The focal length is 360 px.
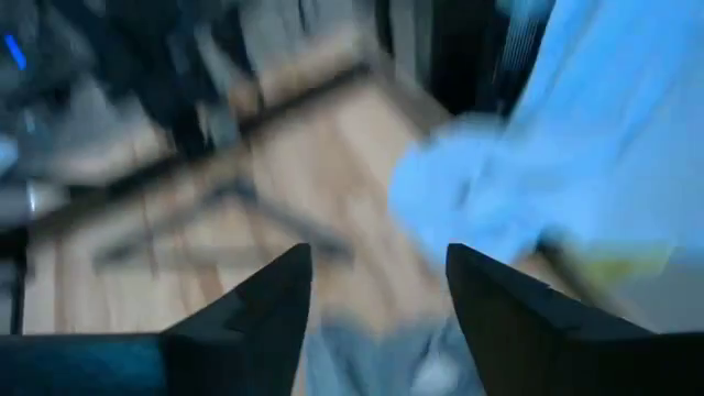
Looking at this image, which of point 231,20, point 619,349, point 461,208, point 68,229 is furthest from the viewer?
point 68,229

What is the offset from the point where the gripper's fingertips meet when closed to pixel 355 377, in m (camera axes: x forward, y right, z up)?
(0.324, -0.001, -0.201)

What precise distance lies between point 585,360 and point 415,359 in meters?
0.423

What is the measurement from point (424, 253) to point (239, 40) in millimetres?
359

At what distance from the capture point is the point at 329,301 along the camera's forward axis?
499 millimetres

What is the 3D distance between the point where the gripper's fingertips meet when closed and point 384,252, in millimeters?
422

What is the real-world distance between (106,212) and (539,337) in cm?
78.3

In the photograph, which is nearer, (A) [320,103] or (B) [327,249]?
(B) [327,249]

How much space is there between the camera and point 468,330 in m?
0.092

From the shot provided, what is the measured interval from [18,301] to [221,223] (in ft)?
1.237

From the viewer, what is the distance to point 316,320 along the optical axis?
489mm

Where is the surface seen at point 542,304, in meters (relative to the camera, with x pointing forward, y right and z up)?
(0.068, 0.038, -0.020)

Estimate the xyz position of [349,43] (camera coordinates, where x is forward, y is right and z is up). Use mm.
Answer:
(794, 2, 346)

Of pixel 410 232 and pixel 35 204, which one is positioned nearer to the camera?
pixel 410 232

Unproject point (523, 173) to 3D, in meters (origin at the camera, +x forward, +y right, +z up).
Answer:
(0.488, 0.241, 0.034)

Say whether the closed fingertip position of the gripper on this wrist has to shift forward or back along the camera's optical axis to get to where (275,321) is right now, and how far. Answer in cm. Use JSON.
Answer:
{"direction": "back", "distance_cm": 4.2}

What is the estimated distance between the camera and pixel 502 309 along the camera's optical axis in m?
0.076

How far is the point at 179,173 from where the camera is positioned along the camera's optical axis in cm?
69.0

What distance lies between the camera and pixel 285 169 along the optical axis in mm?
644

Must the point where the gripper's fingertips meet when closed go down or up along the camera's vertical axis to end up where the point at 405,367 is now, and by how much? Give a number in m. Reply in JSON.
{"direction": "down", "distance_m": 0.188}

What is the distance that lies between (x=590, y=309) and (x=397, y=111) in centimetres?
62.8

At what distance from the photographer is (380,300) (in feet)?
1.597

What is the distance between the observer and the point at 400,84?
69.3cm

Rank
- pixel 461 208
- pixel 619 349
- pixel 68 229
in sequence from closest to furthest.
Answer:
1. pixel 619 349
2. pixel 461 208
3. pixel 68 229

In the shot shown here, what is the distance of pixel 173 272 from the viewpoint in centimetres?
57.4

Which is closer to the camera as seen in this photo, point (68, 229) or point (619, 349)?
point (619, 349)

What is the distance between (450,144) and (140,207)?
0.568 metres
